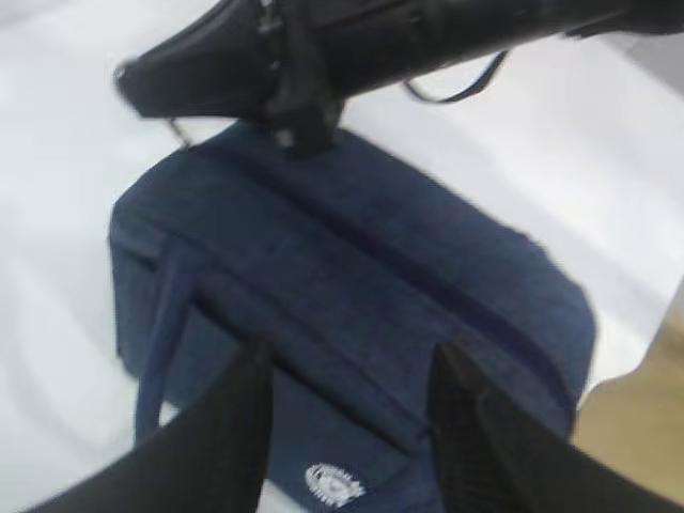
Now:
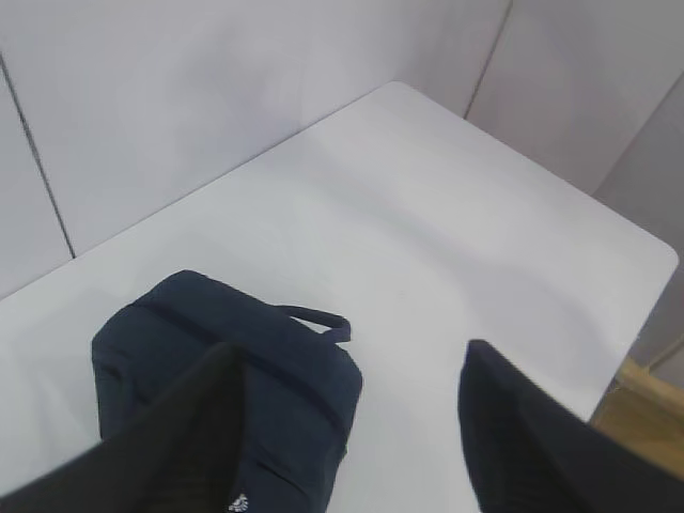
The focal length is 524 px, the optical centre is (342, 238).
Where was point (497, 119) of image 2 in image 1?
out of view
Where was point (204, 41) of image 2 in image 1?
out of view
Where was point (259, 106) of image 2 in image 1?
out of view
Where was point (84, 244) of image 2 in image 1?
out of view
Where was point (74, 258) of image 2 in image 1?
out of view
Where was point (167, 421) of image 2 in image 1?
on the gripper
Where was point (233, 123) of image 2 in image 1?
out of view
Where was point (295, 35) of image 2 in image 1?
out of view
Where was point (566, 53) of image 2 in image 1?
out of view
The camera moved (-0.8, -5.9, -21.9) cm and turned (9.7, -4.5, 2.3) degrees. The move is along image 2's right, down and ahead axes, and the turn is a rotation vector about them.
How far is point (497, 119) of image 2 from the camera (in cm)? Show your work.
In image 1: out of view, so can't triangulate
Estimated depth ≈ 127.6 cm
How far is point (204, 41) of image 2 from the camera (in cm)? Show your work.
In image 1: out of view, so can't triangulate
Estimated depth ≈ 61.5 cm
